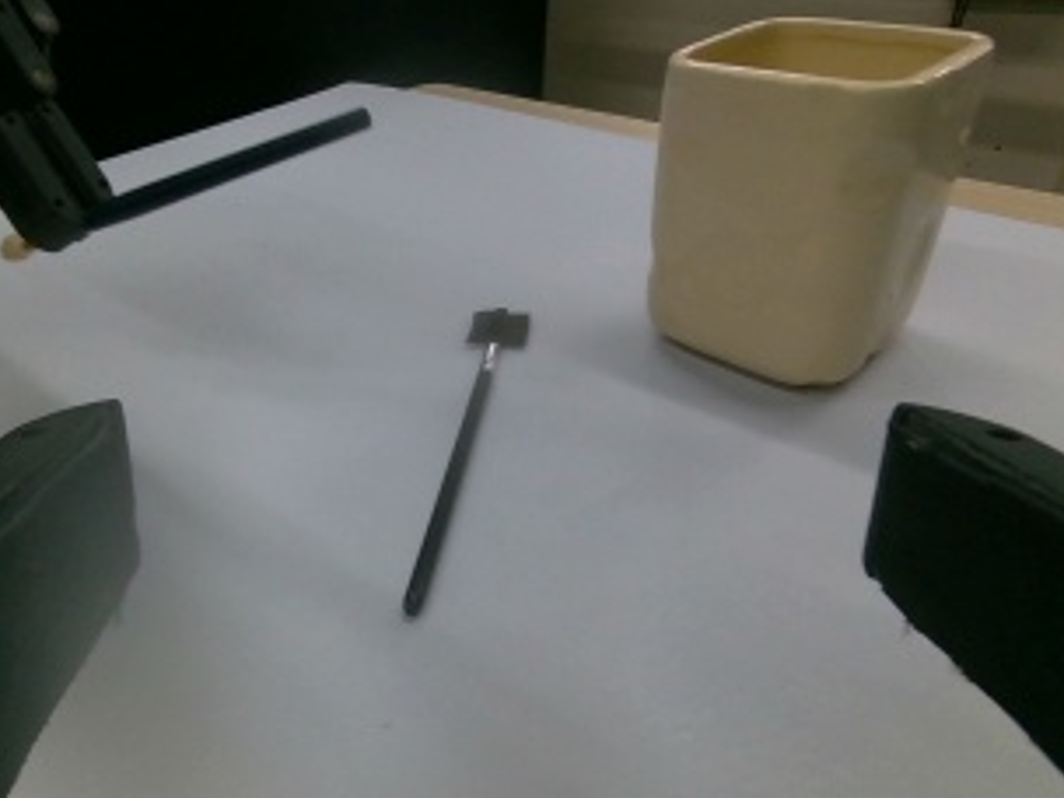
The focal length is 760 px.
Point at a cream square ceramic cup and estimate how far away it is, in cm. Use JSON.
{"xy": [820, 106], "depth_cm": 21.9}
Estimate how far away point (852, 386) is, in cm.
27.6
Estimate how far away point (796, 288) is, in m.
0.249
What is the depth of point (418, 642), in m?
0.203
